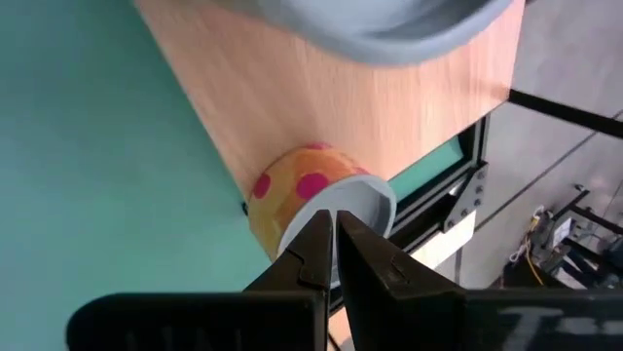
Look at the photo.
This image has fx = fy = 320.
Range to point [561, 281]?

3423 millimeters

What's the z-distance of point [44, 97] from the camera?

126 millimeters

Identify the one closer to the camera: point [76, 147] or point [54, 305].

Point [76, 147]

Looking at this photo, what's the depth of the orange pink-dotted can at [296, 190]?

130 millimeters

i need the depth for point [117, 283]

180 millimeters

